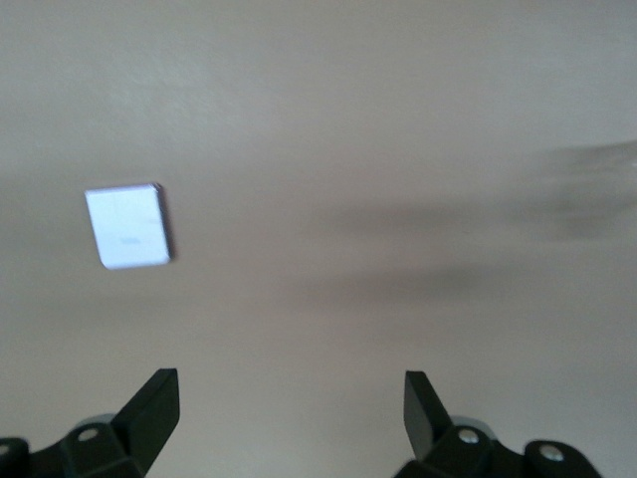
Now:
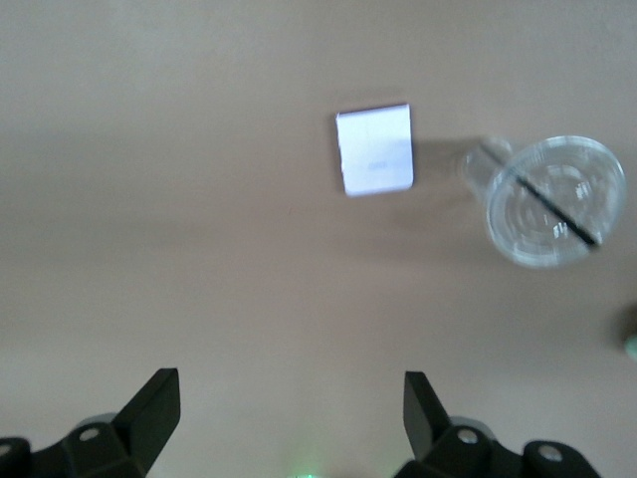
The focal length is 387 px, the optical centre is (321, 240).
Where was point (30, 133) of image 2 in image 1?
[202, 176]
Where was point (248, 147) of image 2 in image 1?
[427, 168]
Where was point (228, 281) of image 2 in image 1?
[399, 313]
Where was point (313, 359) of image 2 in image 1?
[486, 392]
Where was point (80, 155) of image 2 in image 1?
[251, 193]
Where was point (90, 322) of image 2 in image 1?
[242, 377]
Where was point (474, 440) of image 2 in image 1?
on the gripper
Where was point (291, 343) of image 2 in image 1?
[463, 375]
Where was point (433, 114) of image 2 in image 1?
[610, 117]
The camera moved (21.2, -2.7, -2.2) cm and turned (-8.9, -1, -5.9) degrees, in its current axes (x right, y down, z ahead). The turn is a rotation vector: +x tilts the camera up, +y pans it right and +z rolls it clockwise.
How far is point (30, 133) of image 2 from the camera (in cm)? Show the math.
Match in image 1: (202, 176)
Lens distortion: small
With the camera's turn undone = (202, 176) rotated by (8.9, 1, 5.9) degrees = (215, 100)
Disparity in x = 215 - 30 = 185 px
Pixels from centre = 215 - 321 = -106 px
Depth = (focal length * move right - pixels from centre * move ahead) / disparity = (387 * 21.2 - (-106) * (-2.2)) / 185 = (8204.4 - 233.2) / 185 = 7971.2 / 185 = 43.1 cm
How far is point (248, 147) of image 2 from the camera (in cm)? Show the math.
Match in image 1: (427, 168)
Lens distortion: small
With the camera's turn undone = (427, 168) rotated by (8.9, 1, 5.9) degrees = (449, 115)
Disparity in x = 449 - 248 = 201 px
Pixels from centre = 449 - 321 = 128 px
Depth = (focal length * move right - pixels from centre * move ahead) / disparity = (387 * 21.2 - 128 * (-2.2)) / 201 = (8204.4 - (-281.6)) / 201 = 8486 / 201 = 42.2 cm
